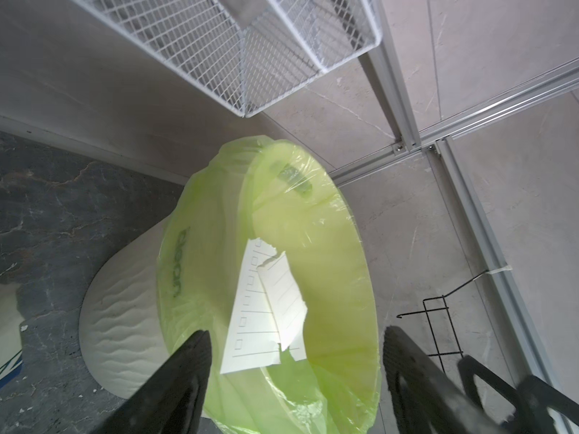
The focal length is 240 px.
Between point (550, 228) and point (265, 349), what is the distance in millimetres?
561

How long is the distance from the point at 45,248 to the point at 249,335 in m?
0.325

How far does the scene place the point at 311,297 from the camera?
0.366 meters

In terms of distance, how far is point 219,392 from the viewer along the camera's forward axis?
0.156 m

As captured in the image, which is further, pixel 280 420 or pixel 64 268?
pixel 64 268

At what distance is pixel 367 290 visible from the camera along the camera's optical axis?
1.115 ft

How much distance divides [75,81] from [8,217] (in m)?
0.166

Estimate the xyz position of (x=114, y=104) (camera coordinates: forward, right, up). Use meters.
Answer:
(0.331, -0.235, 0.143)

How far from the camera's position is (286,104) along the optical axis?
0.381 m

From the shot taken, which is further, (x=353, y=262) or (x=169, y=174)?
(x=169, y=174)

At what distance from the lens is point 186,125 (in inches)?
15.29

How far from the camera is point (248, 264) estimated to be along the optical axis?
0.137 metres

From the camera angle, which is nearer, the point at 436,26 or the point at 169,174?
the point at 436,26

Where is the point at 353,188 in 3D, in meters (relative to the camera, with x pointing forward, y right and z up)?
(0.647, 0.172, 0.074)

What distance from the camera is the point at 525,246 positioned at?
438 mm

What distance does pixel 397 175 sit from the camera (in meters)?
0.585

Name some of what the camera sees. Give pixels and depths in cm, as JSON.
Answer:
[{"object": "torn takeout receipt", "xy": [266, 311], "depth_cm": 14.3}]

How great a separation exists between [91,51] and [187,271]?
271 millimetres
